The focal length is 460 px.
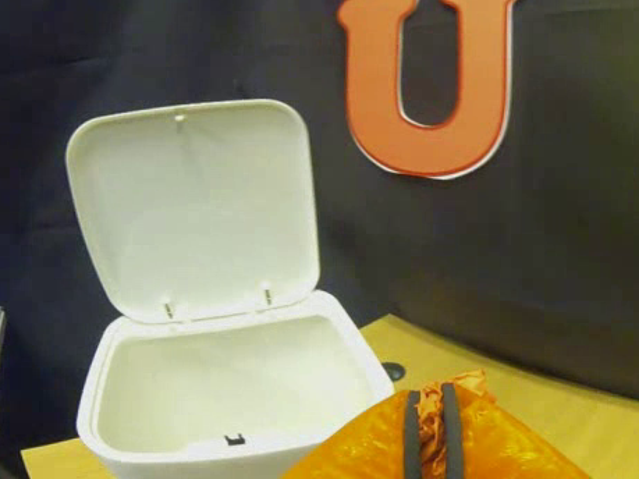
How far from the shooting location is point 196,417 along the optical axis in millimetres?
405

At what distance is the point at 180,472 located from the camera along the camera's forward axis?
0.217 meters

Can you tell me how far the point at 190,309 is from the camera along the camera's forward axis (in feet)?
1.294

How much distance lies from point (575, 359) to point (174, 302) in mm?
461

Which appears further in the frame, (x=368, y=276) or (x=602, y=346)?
(x=368, y=276)

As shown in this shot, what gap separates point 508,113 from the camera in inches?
16.26

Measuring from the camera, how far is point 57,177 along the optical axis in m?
0.937

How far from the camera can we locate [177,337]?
38.2 cm

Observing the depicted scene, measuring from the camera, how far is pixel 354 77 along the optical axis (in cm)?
55.5

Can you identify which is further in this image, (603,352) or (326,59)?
(326,59)

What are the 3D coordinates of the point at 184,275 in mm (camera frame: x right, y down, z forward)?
(-120, 37, 380)

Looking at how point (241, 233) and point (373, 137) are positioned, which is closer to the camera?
point (241, 233)

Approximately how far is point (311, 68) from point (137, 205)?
412mm

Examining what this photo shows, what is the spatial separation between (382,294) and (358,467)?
572mm

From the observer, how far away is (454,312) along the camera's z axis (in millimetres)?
579

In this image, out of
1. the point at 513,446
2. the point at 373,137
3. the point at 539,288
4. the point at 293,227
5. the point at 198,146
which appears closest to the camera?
the point at 513,446

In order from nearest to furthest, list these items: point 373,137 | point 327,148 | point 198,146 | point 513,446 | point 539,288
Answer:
point 513,446, point 198,146, point 539,288, point 373,137, point 327,148

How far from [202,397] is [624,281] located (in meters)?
0.440

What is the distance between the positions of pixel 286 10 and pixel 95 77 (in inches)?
17.40

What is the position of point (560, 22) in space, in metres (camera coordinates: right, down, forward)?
(0.221, -0.236, 0.334)

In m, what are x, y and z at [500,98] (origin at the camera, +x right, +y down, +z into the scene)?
(0.184, -0.167, 0.414)

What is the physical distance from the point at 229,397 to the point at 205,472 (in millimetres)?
198

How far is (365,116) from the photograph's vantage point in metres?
0.557
